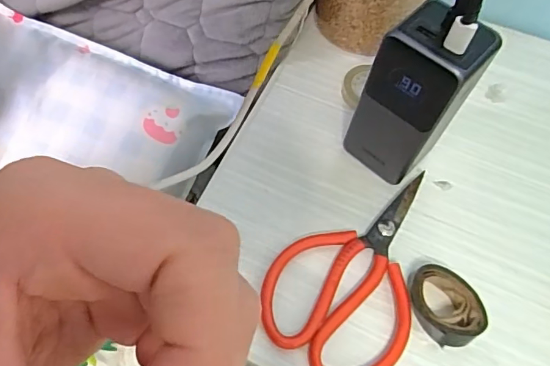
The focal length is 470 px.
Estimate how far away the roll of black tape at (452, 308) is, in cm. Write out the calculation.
Opposite edges: (417, 267), (473, 340)
Actual size ≈ 6.0 cm
Size in pixels = √((473 - 417)² + (340 - 267)²) = 92 px
Depth = focal length · actual size / size in pixels = 470 · 6.0 / 92 = 30.7 cm
